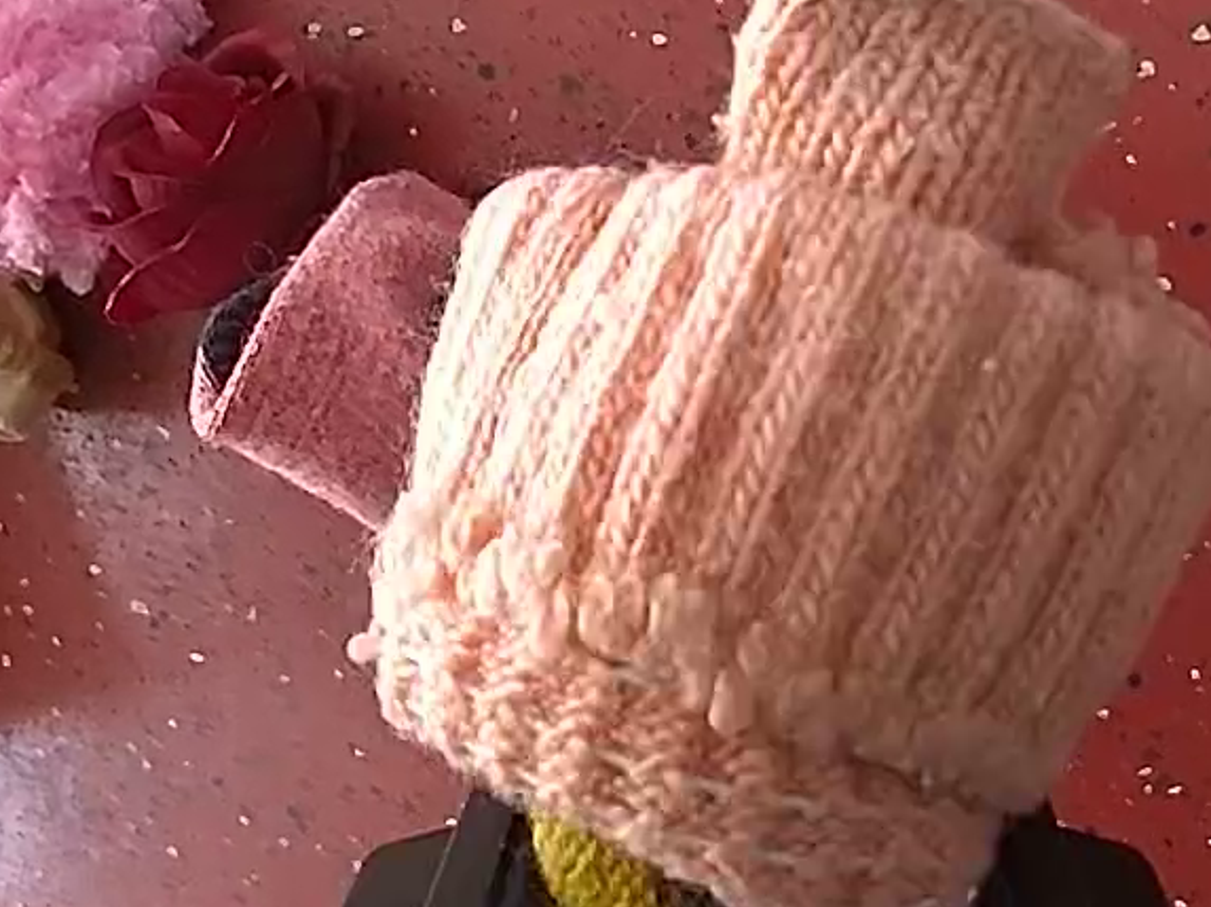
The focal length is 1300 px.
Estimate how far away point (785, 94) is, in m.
0.083
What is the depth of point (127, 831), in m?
0.270
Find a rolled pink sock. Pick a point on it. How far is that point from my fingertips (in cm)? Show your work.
Where the fingertips would meet: at (759, 767), depth ≈ 12.9 cm
Rolled pink sock: at (806, 491), depth ≈ 7.7 cm
Forward = object depth - fingertip depth = 7.7 - 12.9 = -5.2 cm
Right of the fingertips ≈ 0.2 cm
Down from the fingertips ≈ -3.2 cm
Straight-line distance = √(forward² + right² + down²) = √((-5.2)² + 0.2² + (-3.2)²) = 6.1 cm
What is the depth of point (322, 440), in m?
0.176
